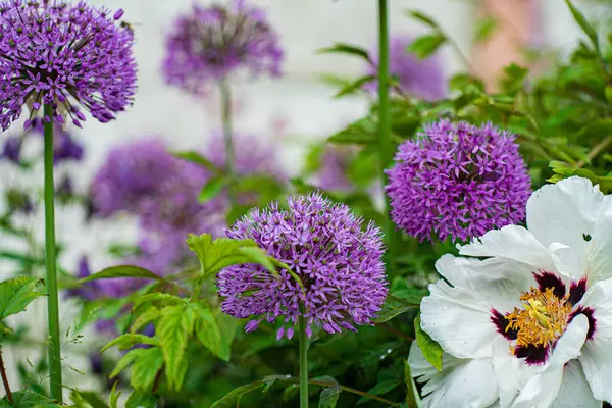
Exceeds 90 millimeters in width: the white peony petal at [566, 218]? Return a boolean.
false
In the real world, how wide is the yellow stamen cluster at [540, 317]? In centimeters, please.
about 4.1 centimeters
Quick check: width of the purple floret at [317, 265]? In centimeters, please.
about 9.8 centimeters
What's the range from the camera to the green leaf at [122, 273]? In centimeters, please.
about 70.7 centimeters
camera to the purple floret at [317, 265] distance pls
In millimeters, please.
about 653 millimeters
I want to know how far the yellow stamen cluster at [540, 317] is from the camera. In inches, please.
about 27.4 inches
